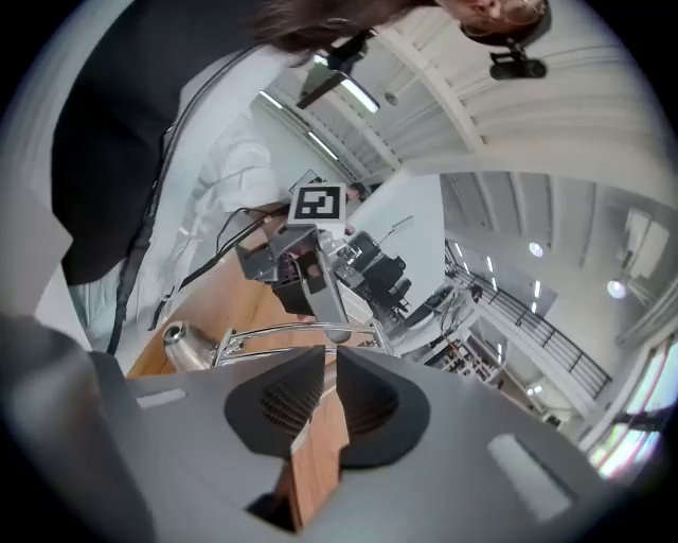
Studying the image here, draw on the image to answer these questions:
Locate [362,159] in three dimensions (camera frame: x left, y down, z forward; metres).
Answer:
(-0.733, -3.015, 3.977)

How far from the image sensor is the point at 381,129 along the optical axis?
2.345m

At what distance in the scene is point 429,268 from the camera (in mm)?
4441

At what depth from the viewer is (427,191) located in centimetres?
323.8

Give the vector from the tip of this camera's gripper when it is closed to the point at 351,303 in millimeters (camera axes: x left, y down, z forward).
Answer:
(-83, 140, 718)

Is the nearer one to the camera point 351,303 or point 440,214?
point 351,303

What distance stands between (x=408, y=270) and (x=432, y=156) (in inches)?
116.21

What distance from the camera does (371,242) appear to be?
3208 millimetres

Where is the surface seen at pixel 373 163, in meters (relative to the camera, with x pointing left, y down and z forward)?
(-0.971, -2.729, 3.757)

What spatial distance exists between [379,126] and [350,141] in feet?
5.070

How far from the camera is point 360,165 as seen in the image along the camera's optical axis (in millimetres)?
4251

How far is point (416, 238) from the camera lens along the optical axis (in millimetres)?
3775

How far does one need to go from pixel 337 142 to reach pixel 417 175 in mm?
2883

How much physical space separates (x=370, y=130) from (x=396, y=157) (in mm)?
747

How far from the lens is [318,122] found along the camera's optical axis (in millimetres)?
3635

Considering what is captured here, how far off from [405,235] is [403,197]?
3.055 ft

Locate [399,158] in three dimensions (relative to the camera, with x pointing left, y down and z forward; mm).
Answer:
(-1260, -2164, 2717)

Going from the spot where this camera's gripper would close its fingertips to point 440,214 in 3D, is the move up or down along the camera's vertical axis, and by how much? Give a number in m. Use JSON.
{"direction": "up", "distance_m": 1.438}

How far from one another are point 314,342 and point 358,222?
2.615 m

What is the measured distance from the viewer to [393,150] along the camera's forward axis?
2633mm

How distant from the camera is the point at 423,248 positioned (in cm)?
401.0
